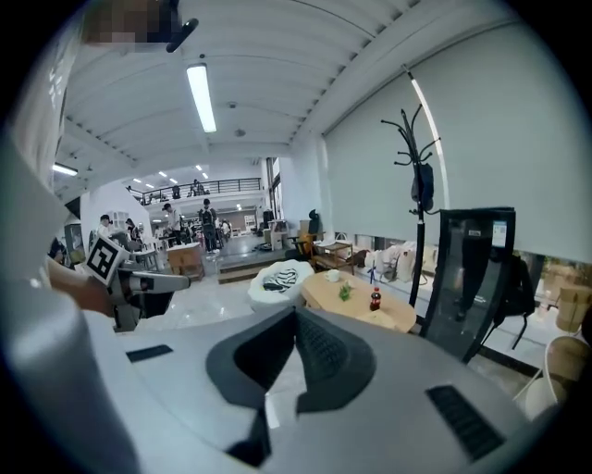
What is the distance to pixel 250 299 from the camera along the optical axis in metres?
1.533

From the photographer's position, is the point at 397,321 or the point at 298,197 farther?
the point at 298,197

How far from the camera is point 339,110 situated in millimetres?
1639

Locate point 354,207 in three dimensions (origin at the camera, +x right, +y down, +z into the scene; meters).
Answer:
(0.812, -0.444, 1.914)

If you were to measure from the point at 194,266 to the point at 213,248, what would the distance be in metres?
1.494

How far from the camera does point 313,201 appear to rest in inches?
102.26

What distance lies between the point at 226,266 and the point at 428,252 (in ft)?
11.291

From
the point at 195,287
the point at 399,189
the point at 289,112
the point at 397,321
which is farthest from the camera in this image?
the point at 195,287

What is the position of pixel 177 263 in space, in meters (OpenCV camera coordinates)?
(-2.437, 0.499, 2.263)

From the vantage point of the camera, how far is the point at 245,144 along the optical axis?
2.727 meters

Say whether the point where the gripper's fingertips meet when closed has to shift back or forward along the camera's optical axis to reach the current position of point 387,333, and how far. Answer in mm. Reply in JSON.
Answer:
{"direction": "back", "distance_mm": 46}

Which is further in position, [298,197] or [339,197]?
[298,197]

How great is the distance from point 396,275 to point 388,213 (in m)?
0.694

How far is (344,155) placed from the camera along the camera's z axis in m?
1.887

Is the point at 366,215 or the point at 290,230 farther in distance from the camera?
the point at 290,230

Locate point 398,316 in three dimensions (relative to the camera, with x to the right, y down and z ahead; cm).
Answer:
(58.1, 45.3, 65.1)

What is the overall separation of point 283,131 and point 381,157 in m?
2.198

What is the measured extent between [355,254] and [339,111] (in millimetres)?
2161

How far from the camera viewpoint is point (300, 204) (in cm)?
317.1

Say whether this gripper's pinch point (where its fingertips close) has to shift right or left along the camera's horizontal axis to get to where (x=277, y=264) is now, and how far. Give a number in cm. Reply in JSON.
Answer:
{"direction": "left", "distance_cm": 30.6}

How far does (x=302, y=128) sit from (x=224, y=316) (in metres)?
3.441

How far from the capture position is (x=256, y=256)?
10.602ft

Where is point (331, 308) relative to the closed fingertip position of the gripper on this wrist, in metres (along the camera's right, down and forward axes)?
(0.226, 0.413, 0.751)

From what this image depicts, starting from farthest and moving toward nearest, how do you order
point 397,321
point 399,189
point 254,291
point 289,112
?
point 289,112, point 254,291, point 399,189, point 397,321

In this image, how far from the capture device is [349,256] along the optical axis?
190.8cm

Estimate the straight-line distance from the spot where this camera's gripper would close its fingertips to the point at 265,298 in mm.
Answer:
1516

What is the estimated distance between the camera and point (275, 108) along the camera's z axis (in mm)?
1801
